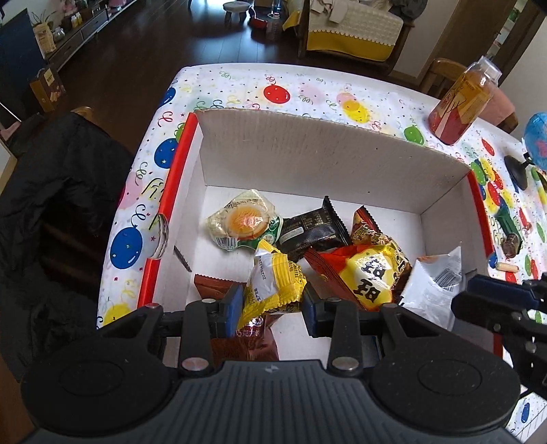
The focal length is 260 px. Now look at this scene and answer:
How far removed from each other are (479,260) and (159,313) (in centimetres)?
25.5

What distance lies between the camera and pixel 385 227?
0.28 meters

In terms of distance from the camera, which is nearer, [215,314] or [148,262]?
[215,314]

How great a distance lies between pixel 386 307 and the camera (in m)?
0.09

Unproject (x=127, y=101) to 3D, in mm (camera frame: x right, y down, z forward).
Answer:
(-898, -792, 1285)

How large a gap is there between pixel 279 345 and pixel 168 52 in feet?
7.13

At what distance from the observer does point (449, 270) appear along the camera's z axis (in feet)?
0.64

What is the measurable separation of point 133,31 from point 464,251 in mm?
2991

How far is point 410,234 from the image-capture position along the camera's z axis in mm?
280

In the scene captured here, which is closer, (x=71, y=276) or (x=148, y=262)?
(x=148, y=262)

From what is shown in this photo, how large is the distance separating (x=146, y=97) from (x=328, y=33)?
50.52 inches

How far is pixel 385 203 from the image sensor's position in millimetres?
281

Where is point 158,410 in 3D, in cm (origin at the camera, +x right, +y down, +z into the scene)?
(-2.4, 4.0, 4.1)

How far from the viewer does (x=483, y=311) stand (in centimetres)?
10.4

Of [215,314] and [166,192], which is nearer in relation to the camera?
[215,314]

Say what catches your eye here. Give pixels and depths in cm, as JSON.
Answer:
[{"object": "white cardboard box", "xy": [327, 160], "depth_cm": 22.7}, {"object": "yellow packet", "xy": [274, 287], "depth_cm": 13.8}, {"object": "black jacket", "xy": [68, 151], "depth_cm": 28.5}]

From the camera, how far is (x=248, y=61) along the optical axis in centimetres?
156.2

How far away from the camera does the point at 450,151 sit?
36.3 cm
